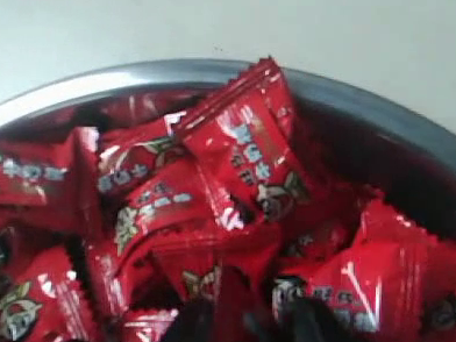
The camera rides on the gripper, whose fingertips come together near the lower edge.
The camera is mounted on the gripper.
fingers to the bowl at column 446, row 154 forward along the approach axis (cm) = 1.7
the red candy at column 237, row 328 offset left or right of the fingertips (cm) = left: 0.3
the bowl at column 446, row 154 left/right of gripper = right
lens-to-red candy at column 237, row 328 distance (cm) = 11.0
